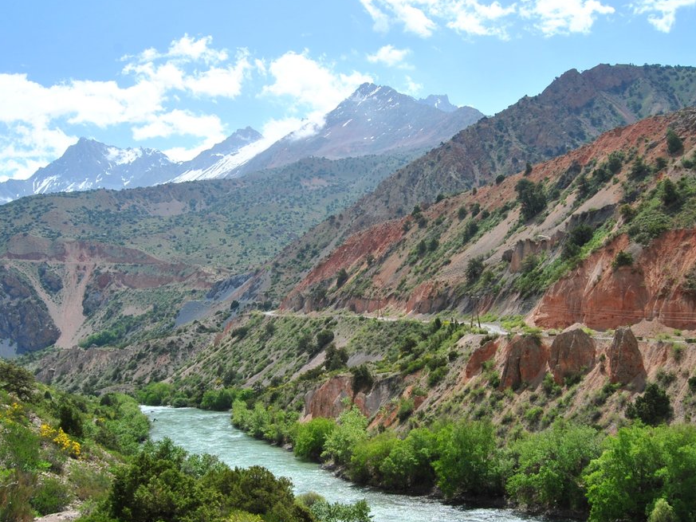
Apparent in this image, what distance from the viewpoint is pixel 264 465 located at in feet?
173

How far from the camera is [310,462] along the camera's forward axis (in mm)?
56363

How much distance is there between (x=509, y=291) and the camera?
69704 mm

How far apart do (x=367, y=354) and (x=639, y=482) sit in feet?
160

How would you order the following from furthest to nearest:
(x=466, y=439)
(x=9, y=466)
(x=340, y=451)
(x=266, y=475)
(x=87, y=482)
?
(x=340, y=451) > (x=466, y=439) > (x=266, y=475) > (x=87, y=482) > (x=9, y=466)

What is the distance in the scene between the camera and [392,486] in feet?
147

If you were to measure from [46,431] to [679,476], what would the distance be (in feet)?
92.1

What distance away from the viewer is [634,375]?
39.1m

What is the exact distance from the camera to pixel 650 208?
57044mm

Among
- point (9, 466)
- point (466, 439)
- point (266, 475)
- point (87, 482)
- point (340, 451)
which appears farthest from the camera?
point (340, 451)

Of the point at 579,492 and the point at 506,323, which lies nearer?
the point at 579,492

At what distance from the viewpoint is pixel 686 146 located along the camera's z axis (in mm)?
73838

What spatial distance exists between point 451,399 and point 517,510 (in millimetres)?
14115

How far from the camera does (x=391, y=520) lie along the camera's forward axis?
35.8 meters

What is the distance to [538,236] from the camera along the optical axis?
75.9m

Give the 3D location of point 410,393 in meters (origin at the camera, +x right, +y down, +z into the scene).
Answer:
(5.40, 11.35, 55.75)

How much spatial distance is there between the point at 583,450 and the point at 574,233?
3509 centimetres

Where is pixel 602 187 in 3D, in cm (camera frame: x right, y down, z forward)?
(3049, -877, 7828)

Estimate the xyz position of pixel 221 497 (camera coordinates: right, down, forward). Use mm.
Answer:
(-4627, 8652, 23712)

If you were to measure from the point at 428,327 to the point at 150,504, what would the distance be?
57227mm

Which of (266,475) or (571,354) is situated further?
(571,354)

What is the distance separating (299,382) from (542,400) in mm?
41121

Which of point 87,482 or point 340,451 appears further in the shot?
point 340,451
